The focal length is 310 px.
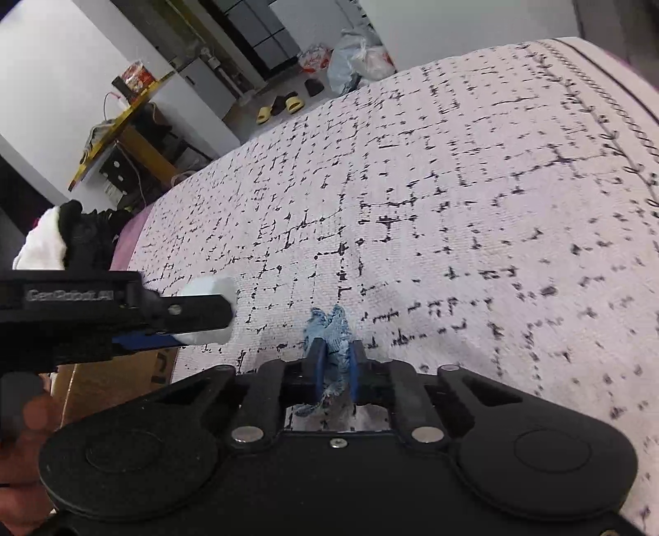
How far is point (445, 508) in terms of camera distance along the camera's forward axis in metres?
0.036

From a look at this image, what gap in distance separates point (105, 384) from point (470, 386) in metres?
0.263

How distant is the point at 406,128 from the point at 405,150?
37 millimetres

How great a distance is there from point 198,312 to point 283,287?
0.136m

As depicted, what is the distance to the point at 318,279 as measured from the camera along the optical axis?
23.5 cm

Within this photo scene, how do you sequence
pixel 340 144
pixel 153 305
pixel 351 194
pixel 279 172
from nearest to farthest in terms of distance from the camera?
1. pixel 153 305
2. pixel 351 194
3. pixel 340 144
4. pixel 279 172

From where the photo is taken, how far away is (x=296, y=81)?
210.5cm

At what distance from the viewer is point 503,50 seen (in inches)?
10.98

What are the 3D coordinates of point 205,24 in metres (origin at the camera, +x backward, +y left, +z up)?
(-2.078, 1.308, 2.428)

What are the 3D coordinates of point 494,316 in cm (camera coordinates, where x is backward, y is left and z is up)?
(-15.4, -8.7, -2.4)

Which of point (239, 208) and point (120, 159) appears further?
point (120, 159)

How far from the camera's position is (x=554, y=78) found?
21.3 cm

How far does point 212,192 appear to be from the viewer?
0.469m

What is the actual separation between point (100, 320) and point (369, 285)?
164 mm

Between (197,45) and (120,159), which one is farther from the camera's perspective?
(197,45)

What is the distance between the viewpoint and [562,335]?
0.126m

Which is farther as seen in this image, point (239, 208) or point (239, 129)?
point (239, 129)

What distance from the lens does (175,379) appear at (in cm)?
24.3

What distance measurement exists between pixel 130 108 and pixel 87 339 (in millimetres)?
858

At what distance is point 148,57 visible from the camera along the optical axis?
1155mm

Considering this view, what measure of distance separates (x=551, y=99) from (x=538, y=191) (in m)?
0.128

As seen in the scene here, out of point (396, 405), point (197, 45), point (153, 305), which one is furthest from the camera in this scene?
point (197, 45)

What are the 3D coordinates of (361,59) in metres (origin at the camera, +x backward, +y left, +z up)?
(-1.129, -0.105, 0.939)
